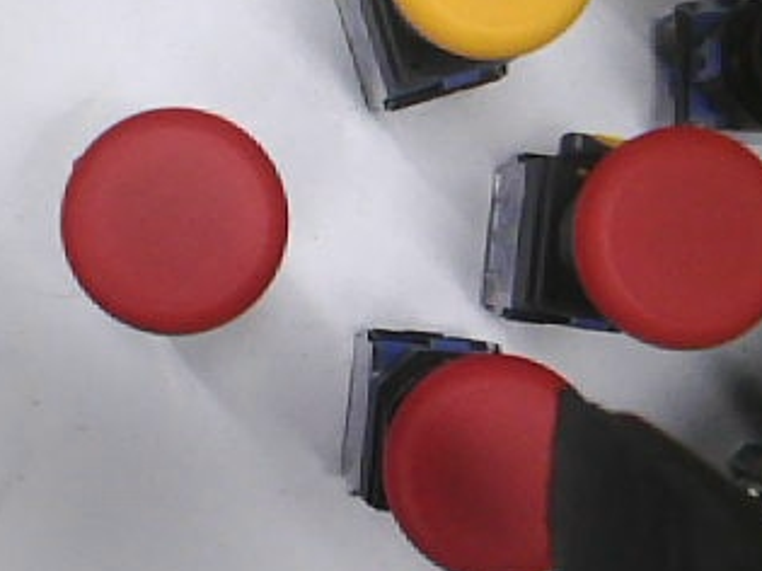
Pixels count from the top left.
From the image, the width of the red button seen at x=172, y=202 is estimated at 1.5 in.
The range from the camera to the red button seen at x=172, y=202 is 7.8 in.
